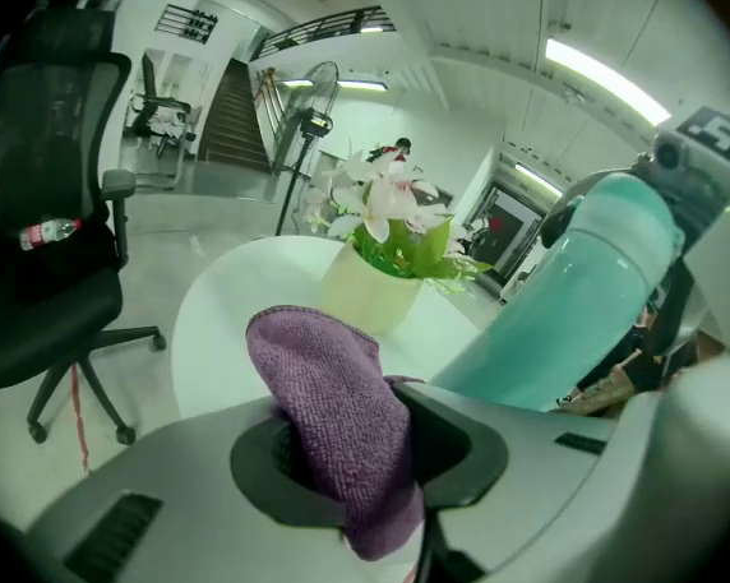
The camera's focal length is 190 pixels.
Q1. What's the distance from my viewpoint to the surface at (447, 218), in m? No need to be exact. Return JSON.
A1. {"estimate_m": 0.19}

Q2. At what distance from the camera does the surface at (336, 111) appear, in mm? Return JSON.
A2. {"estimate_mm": 3172}

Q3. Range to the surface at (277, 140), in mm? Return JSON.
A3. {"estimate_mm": 2927}

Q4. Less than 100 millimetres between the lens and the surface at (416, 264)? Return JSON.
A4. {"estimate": false}

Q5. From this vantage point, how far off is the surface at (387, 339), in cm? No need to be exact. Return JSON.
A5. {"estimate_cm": 24}

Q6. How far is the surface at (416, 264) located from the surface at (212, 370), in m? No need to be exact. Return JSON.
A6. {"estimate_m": 0.21}

